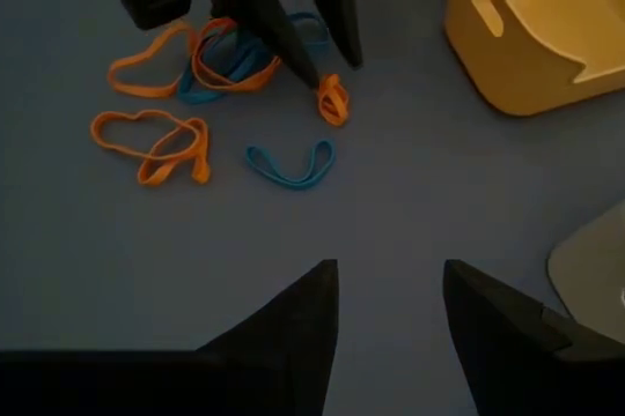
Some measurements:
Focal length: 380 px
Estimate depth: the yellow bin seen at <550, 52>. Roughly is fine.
22 cm
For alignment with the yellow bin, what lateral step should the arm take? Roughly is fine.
Right: 10 cm
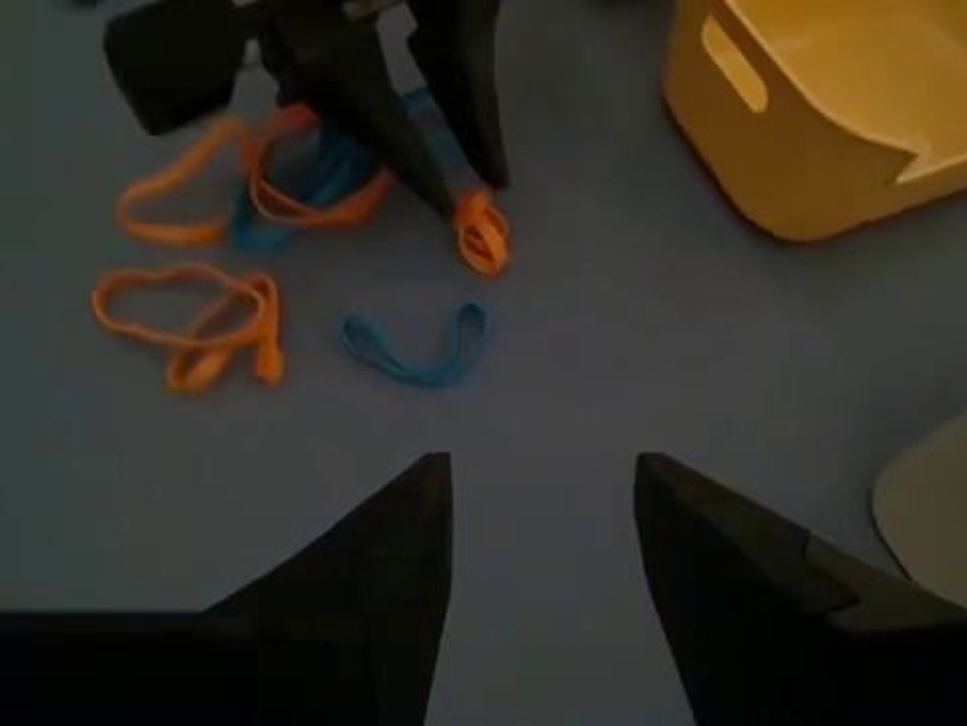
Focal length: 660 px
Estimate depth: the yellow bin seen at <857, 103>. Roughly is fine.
33 cm
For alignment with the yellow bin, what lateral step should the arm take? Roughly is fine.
Right: 18 cm
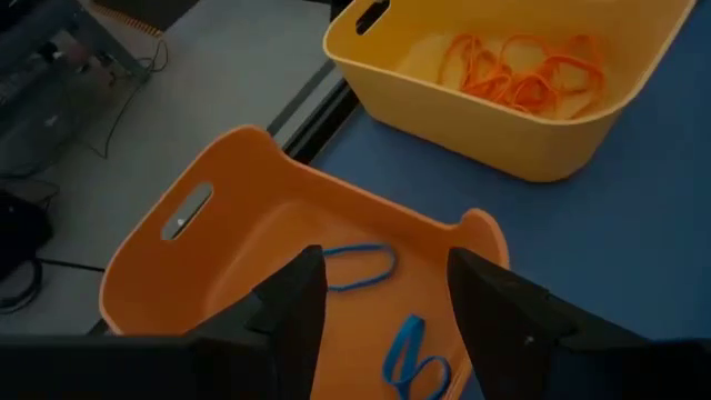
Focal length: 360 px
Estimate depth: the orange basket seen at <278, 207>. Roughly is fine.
29 cm
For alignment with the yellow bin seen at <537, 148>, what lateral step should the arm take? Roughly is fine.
Right: 9 cm
